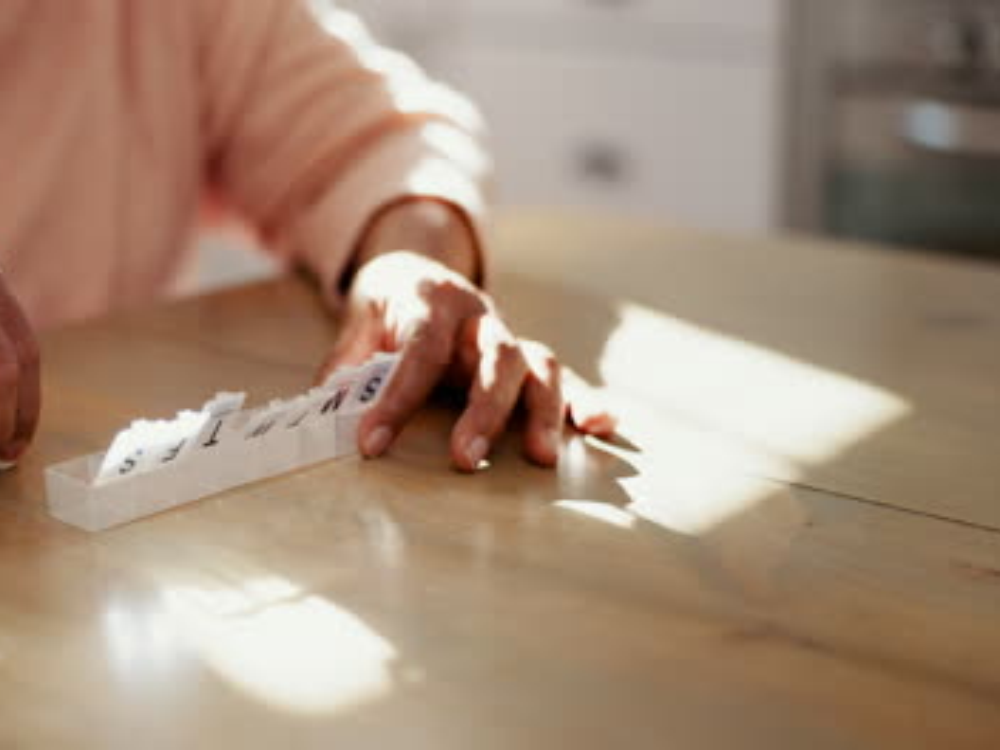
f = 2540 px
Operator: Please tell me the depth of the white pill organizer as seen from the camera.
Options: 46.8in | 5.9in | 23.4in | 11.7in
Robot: 46.8in
